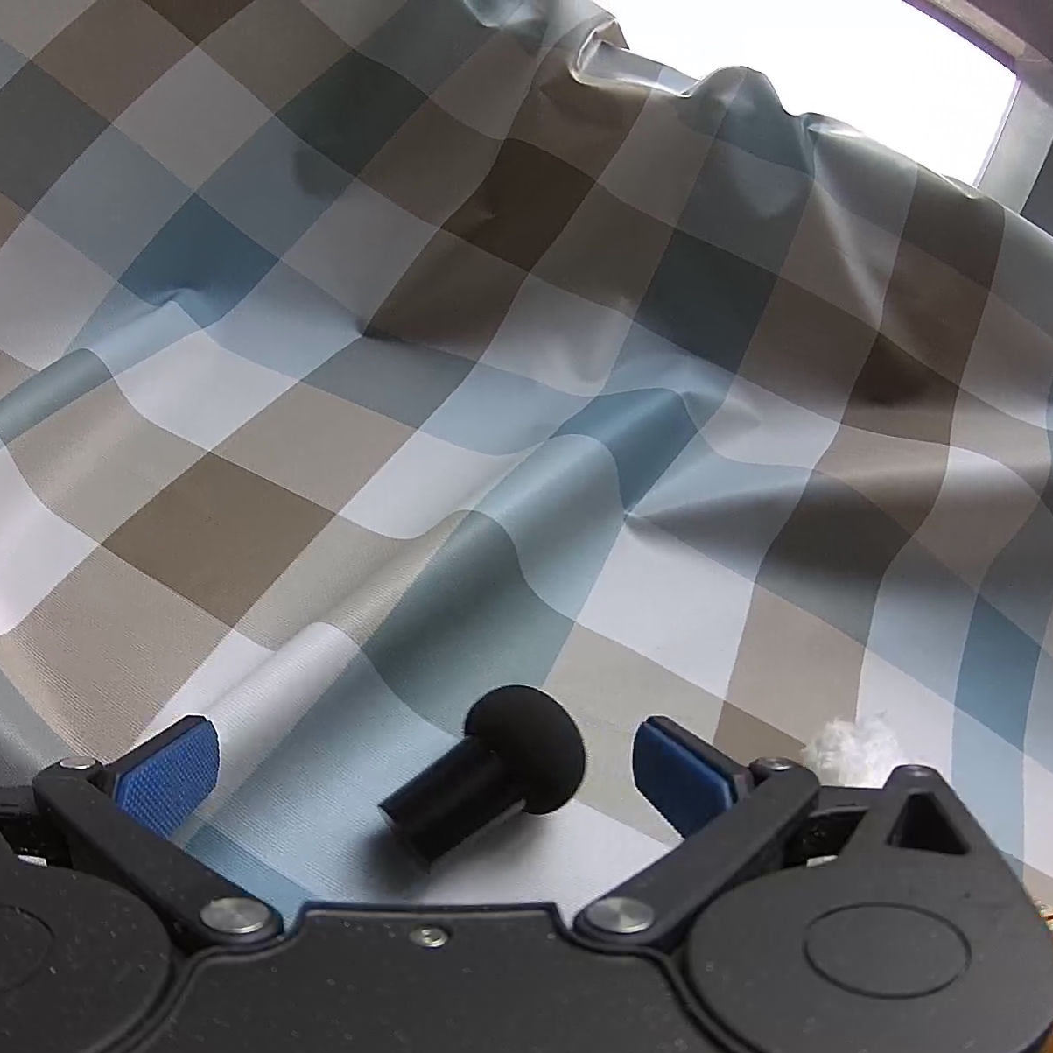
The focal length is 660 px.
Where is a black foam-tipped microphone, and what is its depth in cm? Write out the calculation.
Location: (519, 756)
Edges: (416, 857), (564, 709)
Span in pixels = sqrt((564 - 416)^2 + (857 - 709)^2) = 209 px
Actual span ≈ 5.3 cm
Distance from the camera = focal length * actual span / span in pixels = 660 * 5.3 / 209 = 16.7 cm
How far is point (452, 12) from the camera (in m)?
0.26
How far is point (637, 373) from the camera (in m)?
0.30
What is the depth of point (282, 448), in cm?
26.0
